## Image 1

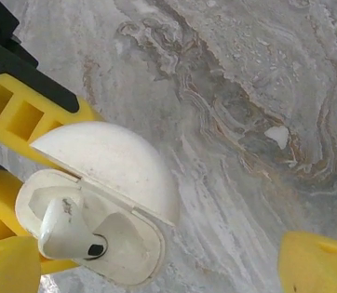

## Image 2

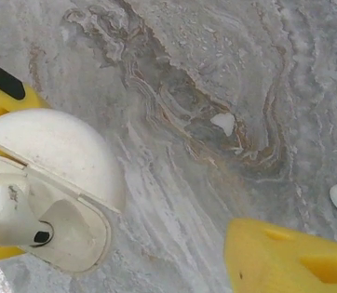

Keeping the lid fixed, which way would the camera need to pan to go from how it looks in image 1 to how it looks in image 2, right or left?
right
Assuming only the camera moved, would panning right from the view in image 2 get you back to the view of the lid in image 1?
no
